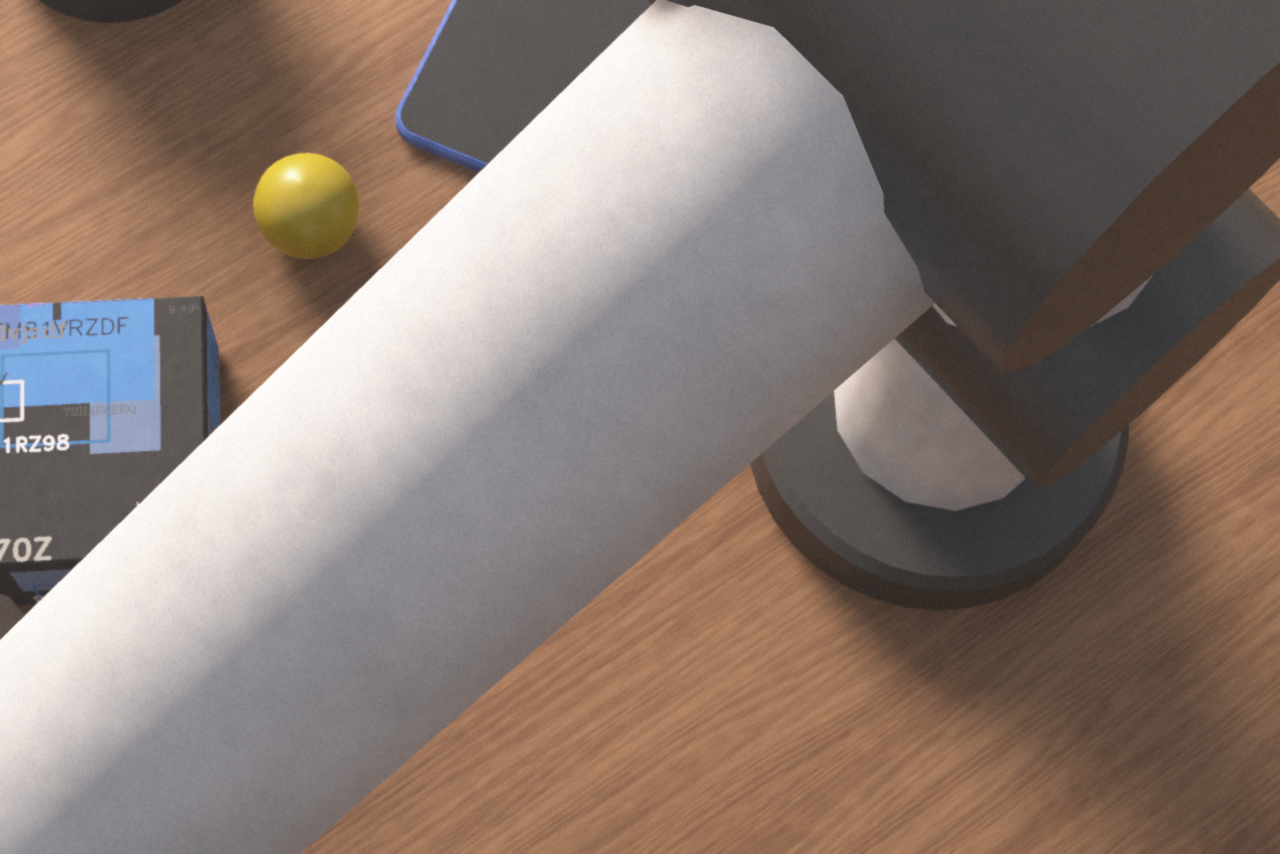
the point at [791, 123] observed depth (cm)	41.1
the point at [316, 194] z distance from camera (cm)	84.2
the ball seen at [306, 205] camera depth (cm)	84.1
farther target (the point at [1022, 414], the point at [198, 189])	point at [198, 189]
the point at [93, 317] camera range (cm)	80.5
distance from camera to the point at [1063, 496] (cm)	82.5
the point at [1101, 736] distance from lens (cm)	83.2
